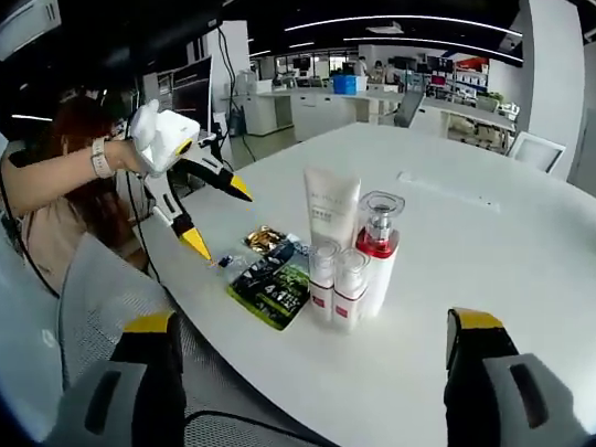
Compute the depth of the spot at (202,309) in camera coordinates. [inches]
12.0 in.

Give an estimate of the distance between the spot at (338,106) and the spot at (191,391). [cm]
285.9 cm.

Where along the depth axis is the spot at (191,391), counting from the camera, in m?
0.206 m.

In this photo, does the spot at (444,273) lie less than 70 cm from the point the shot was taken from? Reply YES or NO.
YES.

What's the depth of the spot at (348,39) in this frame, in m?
4.203 m.

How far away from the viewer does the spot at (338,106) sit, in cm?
249.9 cm.

